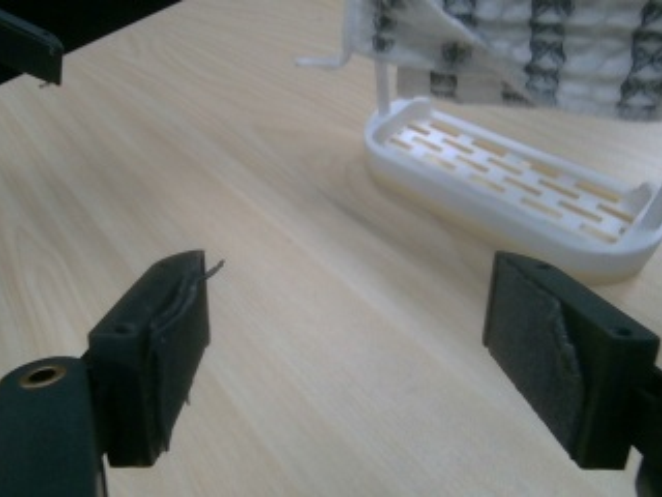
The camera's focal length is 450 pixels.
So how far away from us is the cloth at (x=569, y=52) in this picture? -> 16.9 centimetres.
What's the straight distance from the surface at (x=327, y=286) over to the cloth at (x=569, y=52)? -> 14.5 centimetres.
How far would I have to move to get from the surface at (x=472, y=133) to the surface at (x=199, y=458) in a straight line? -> 23.5 centimetres.
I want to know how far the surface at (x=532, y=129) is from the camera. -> 30.0 centimetres.
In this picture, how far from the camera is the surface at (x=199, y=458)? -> 18.7 centimetres.
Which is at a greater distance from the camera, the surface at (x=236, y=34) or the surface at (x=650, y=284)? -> The surface at (x=236, y=34).
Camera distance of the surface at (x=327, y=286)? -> 23.7 centimetres.
